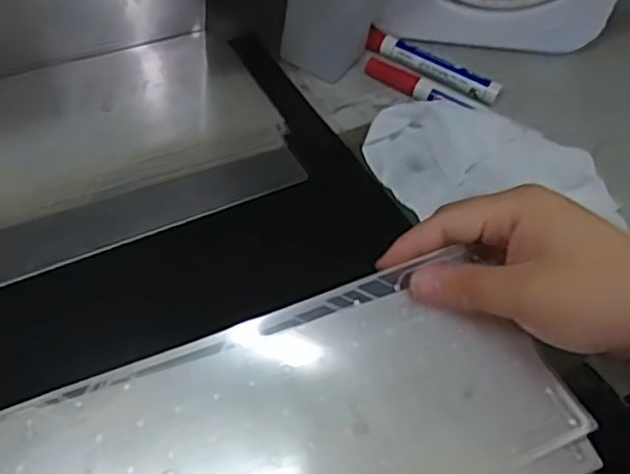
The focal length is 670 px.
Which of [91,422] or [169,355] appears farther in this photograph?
[169,355]

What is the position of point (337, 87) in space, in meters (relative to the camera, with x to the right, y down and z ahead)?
(0.017, -0.115, 0.518)

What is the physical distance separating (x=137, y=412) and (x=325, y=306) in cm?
10.6

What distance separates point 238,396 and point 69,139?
233 millimetres

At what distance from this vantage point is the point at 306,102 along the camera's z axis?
0.499m

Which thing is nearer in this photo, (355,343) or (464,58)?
(355,343)

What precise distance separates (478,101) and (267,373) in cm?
29.8

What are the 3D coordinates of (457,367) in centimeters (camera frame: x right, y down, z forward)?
(7.1, 6.5, 33.9)

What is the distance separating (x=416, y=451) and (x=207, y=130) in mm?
261

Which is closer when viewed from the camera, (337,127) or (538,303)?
(538,303)

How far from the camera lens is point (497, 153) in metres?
0.465

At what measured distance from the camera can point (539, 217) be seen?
0.324 metres

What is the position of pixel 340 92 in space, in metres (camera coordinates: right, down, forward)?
(0.019, -0.110, 0.514)

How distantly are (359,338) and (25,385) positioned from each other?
13.55 inches

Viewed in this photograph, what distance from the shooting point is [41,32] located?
476mm

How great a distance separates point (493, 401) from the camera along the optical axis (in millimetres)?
333

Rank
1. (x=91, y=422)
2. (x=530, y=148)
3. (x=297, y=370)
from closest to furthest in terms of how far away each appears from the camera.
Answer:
(x=91, y=422)
(x=297, y=370)
(x=530, y=148)

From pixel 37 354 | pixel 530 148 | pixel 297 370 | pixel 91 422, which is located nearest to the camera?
pixel 91 422

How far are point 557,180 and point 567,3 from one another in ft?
0.546

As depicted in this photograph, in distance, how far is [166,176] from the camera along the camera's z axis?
436 millimetres

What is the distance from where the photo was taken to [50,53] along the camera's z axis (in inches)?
19.14

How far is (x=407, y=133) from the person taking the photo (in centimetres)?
49.1

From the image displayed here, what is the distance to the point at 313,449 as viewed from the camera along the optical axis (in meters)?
0.303
